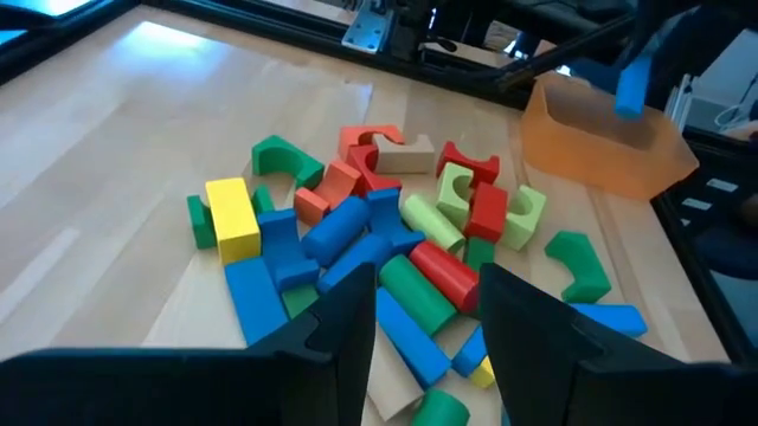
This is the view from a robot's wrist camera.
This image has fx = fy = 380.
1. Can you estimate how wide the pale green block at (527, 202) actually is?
About 29 millimeters
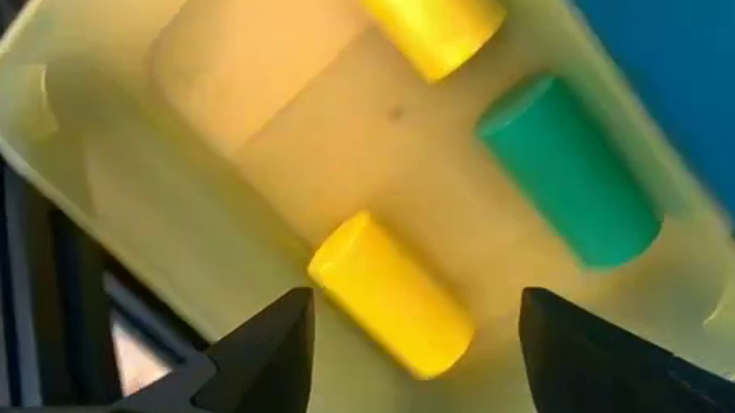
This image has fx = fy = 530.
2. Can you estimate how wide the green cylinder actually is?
About 28 millimeters
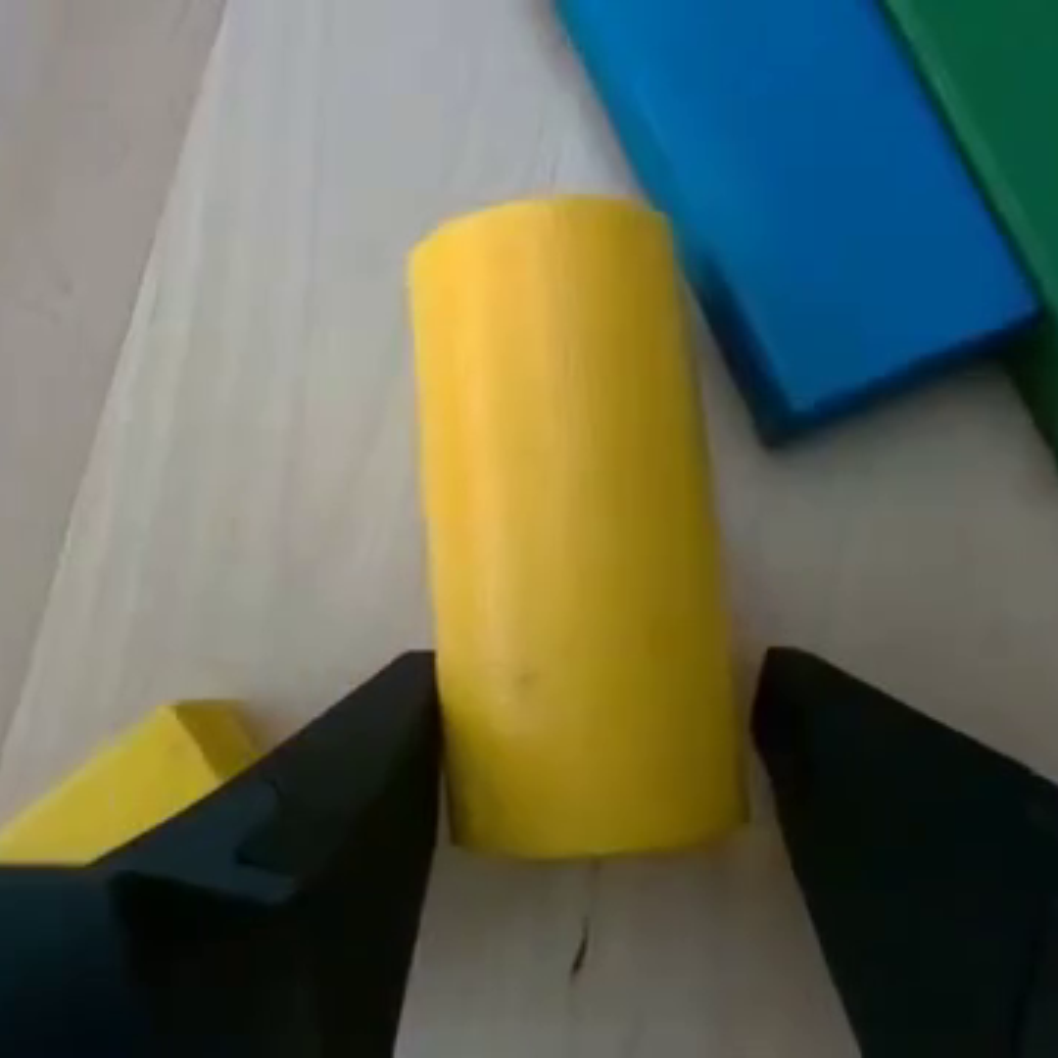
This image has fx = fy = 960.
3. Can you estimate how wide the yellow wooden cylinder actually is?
About 26 millimeters
